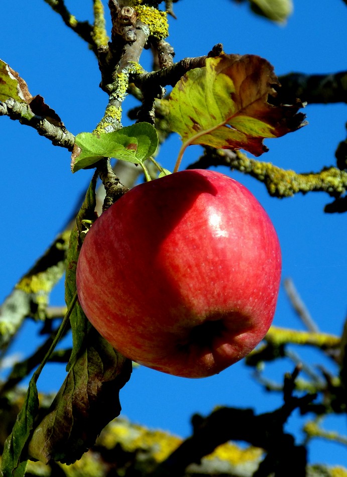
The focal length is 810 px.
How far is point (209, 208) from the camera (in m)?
0.270
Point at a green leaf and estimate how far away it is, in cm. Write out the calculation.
Position in the image: (82, 376)
Endpoints: (74, 461), (96, 175)
Size in the image = √((96 − 74)² + (461 − 175)²) = 287 px
True size ≈ 10.8 cm
Distance = focal length × true size / size in the image = 810 × 10.8 / 287 = 30.5 cm
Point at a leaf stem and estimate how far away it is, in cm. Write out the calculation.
Position in the image: (56, 338)
Endpoints: (34, 381), (76, 291)
Size in the image = √((76 − 34)² + (381 − 291)²) = 99 px
True size ≈ 3.9 cm
Distance = focal length × true size / size in the image = 810 × 3.9 / 99 = 31.9 cm
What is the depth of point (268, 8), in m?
0.221
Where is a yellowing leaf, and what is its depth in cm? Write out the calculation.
Position in the image: (231, 105)
Endpoints: (169, 102), (300, 106)
Size in the image = √((300 − 169)² + (106 − 102)²) = 131 px
True size ≈ 4.4 cm
Distance = focal length × true size / size in the image = 810 × 4.4 / 131 = 27.2 cm
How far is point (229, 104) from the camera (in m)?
0.272
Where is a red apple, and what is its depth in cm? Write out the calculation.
Position in the image: (182, 273)
Endpoints: (113, 346), (253, 197)
Size in the image = √((253 − 113)² + (346 − 197)²) = 204 px
True size ≈ 6.8 cm
Distance = focal length × true size / size in the image = 810 × 6.8 / 204 = 27.0 cm
